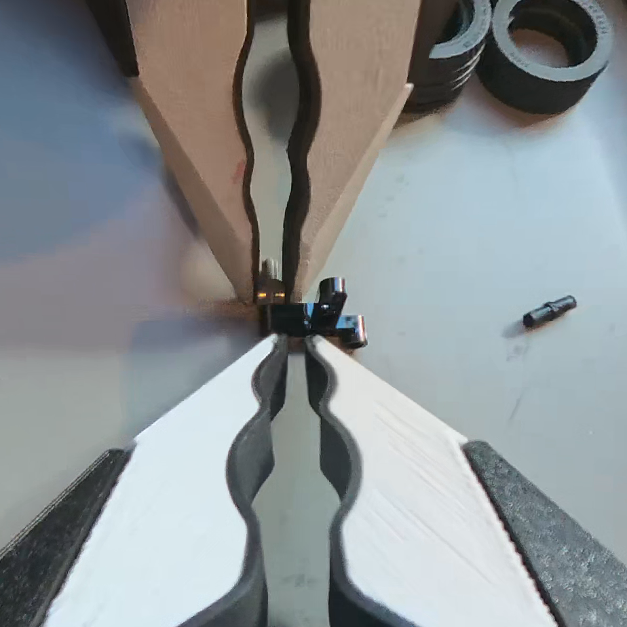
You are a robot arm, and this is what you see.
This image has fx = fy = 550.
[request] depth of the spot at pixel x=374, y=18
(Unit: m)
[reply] 0.127m, roughly.
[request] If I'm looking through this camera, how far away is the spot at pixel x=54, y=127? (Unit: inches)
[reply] Estimated at 7.2in.
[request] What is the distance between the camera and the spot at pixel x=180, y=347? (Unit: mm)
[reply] The depth is 159mm.
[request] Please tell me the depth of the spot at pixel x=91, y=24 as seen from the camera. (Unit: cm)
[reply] 20.1cm from the camera.
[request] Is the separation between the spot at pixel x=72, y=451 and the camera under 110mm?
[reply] No
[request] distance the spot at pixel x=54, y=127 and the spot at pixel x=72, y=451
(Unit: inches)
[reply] I'd say 4.1in.
